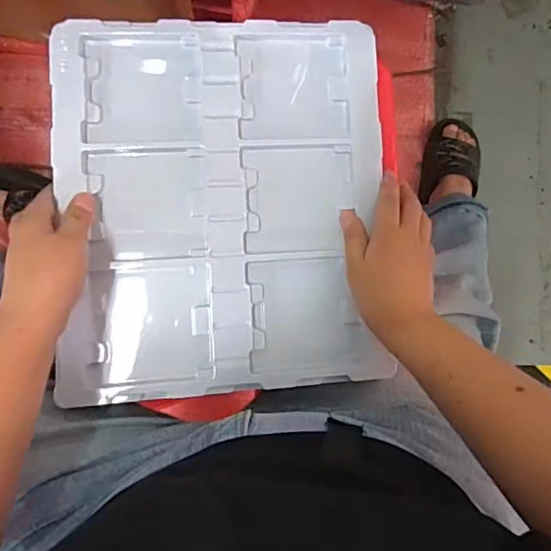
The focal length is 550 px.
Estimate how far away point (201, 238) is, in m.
0.467
